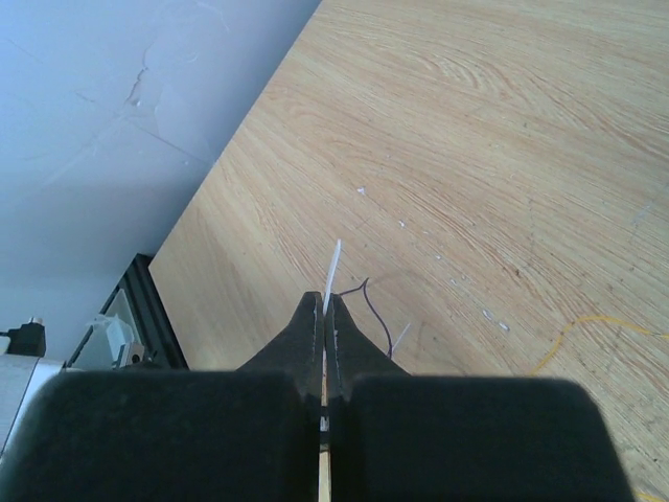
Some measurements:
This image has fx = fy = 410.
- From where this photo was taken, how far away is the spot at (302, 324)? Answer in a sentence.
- It's 10.8 cm away.
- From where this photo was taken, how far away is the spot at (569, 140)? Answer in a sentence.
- It's 31.1 cm away.
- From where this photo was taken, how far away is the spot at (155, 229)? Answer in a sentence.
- It's 70.6 cm away.
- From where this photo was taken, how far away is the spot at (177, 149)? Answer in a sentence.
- It's 65.1 cm away.
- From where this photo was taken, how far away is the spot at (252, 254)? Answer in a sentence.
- It's 51.4 cm away.
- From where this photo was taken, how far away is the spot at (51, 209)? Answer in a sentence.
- It's 59.8 cm away.
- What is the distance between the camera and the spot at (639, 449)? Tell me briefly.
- Estimated at 23.6 cm.
